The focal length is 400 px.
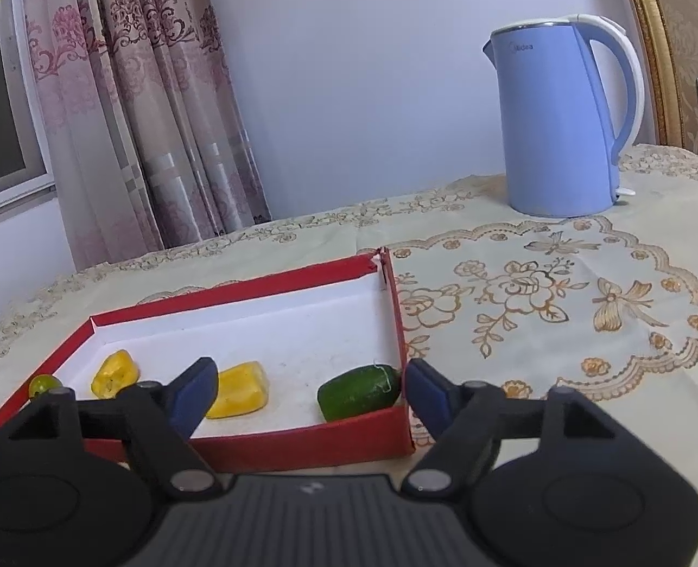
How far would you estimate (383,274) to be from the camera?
346mm

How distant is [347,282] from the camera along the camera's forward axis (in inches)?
13.74

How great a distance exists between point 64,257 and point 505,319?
44.40 inches

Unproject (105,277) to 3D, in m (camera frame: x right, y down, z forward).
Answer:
(-0.427, -0.007, 0.621)

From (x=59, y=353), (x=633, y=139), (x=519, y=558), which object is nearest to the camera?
(x=519, y=558)

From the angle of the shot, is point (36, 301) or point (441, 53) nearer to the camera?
point (36, 301)

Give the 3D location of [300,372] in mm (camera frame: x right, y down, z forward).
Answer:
(-32, 61, 271)

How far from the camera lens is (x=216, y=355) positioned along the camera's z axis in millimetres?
314

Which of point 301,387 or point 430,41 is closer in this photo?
point 301,387

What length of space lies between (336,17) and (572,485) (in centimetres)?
127.4

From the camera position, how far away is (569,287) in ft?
0.931

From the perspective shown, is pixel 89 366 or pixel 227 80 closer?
pixel 89 366

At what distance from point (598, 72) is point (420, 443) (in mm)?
447

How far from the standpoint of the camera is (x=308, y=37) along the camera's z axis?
108.8 cm

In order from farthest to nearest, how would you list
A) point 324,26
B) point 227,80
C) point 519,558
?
point 227,80
point 324,26
point 519,558

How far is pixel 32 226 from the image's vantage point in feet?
2.775

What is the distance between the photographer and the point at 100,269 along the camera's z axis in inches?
27.11

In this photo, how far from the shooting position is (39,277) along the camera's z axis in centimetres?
86.4

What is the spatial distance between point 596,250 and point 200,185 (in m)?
1.016

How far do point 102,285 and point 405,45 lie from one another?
96.8 centimetres

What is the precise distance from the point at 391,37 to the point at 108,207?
2.925 feet

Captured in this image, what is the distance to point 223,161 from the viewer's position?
3.706 ft

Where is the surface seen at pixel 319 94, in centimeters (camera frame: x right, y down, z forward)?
(-8.4, -58.8, 116.5)
